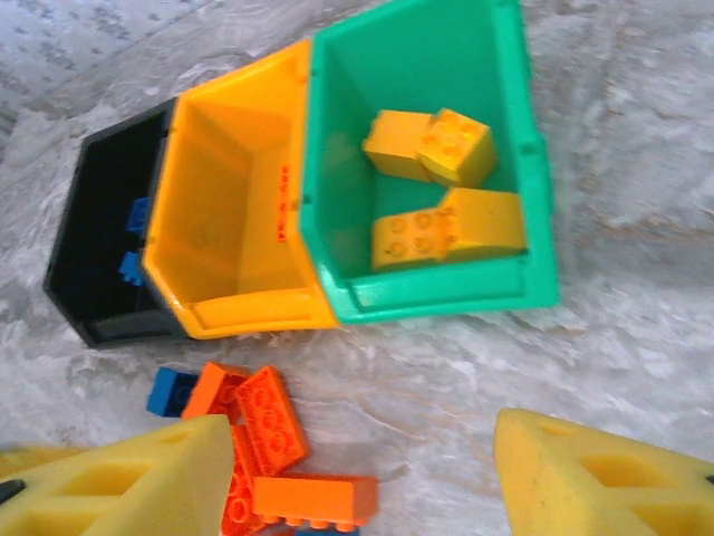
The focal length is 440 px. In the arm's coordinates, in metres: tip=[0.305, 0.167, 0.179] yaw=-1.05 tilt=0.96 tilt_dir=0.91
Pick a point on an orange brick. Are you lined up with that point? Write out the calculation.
Orange brick: at (346, 501)
Where the gripper would land if it went straight down: (512, 447)
Offset right in the picture ≈ -0.080 m
Offset up in the picture ≈ -0.025 m
Picture right, in the arm's axes = (cos(yaw), sin(yaw)) = (cos(-1.05), sin(-1.05)) = (0.498, -0.867)
Picture up, in the arm's axes = (-sin(yaw), cos(yaw)) = (0.867, 0.498)
Move = offset right × picture right + offset up × picture up = -0.080 × (0.498, -0.867) + (-0.025) × (0.867, 0.498) = (-0.062, 0.057) m
Target = tip + move = (0.305, 0.167) + (-0.062, 0.057) = (0.243, 0.224) m
Length of the move = √((-0.062)² + 0.057²) = 0.084 m
Lined up (within 0.02 m)? 0.084 ≥ 0.02, so no
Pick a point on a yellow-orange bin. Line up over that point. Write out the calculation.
Yellow-orange bin: at (227, 259)
Where the gripper would land if it went straight down: (512, 447)
Offset right in the picture ≈ -0.189 m
Offset up in the picture ≈ 0.139 m
Picture right, in the arm's axes = (cos(yaw), sin(yaw)) = (cos(-1.05), sin(-1.05)) = (0.498, -0.867)
Picture up, in the arm's axes = (-sin(yaw), cos(yaw)) = (0.867, 0.498)
Move = offset right × picture right + offset up × picture up = -0.189 × (0.498, -0.867) + 0.139 × (0.867, 0.498) = (0.026, 0.233) m
Target = tip + move = (0.305, 0.167) + (0.026, 0.233) = (0.331, 0.400) m
Length of the move = √(0.026² + 0.233²) = 0.234 m
Already lined up (within 0.02 m)? 0.234 ≥ 0.02, so no
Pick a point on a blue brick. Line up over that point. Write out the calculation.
Blue brick: at (172, 390)
Where the gripper would land if it went straight down: (512, 447)
Offset right in the picture ≈ -0.221 m
Offset up in the picture ≈ 0.043 m
Picture right, in the arm's axes = (cos(yaw), sin(yaw)) = (cos(-1.05), sin(-1.05)) = (0.498, -0.867)
Picture up, in the arm's axes = (-sin(yaw), cos(yaw)) = (0.867, 0.498)
Move = offset right × picture right + offset up × picture up = -0.221 × (0.498, -0.867) + 0.043 × (0.867, 0.498) = (-0.073, 0.213) m
Target = tip + move = (0.305, 0.167) + (-0.073, 0.213) = (0.232, 0.380) m
Length of the move = √((-0.073)² + 0.213²) = 0.225 m
Already lined up (within 0.02 m)? 0.225 ≥ 0.02, so no
